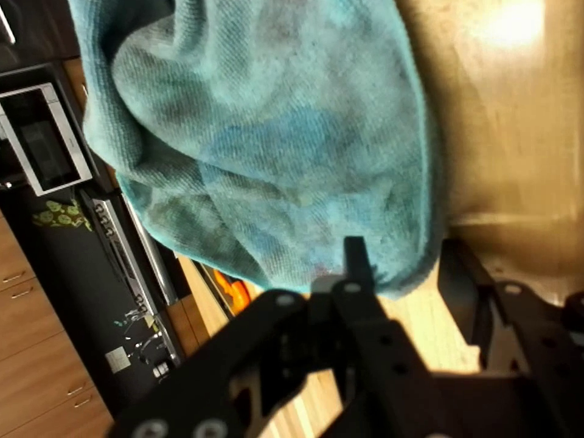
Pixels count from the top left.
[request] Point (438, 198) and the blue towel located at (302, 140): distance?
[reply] Approx. 6.6 cm
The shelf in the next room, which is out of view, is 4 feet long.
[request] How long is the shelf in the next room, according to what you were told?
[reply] 4 feet
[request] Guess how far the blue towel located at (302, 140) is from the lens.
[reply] Approx. 18.8 cm
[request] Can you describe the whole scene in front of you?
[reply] A worn blue-green cloth fills much of the view, with my black gripper below it and a shiny tan surface to the right. In the background, turned on its side, is a kitchen with wooden cabinets, a microwave and a stove. Something bright orange can be seen just past the cloth.
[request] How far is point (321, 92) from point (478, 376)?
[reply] Approx. 12.5 cm
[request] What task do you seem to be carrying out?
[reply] I seem to be handling a cloth, perhaps to fold it or wipe a surface.
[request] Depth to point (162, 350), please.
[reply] Approx. 321.5 cm
